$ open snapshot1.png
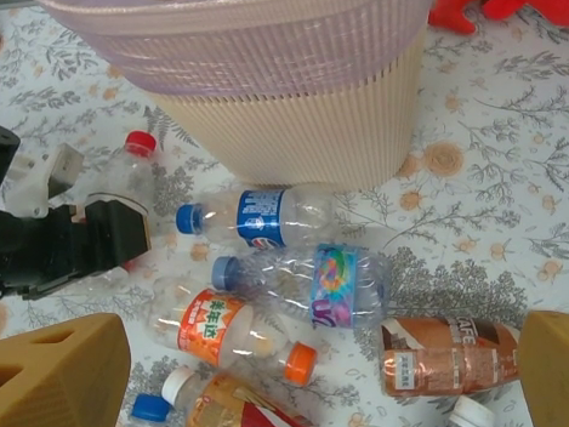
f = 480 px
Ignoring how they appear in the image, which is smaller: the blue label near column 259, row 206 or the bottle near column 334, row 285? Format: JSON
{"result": "blue label"}
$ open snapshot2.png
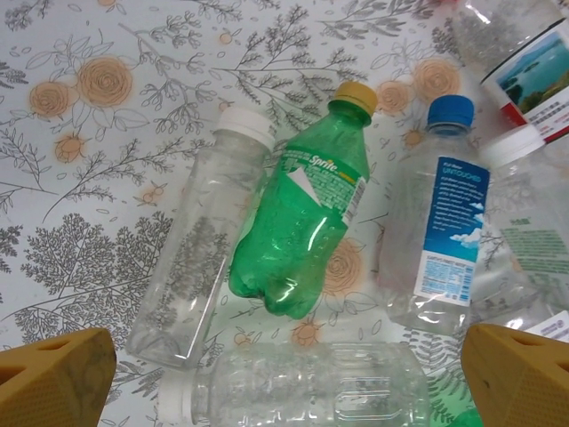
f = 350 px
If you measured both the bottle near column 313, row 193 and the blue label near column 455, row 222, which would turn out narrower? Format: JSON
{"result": "blue label"}
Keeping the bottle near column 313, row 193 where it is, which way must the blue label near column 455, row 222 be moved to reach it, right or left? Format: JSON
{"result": "left"}
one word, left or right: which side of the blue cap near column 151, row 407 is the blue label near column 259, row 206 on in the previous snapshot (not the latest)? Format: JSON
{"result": "right"}
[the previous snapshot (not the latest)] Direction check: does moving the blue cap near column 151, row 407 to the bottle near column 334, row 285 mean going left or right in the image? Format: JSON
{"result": "right"}
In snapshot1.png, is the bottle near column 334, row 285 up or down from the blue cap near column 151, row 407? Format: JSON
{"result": "up"}
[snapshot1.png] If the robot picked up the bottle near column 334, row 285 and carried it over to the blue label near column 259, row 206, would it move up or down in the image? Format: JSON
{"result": "up"}
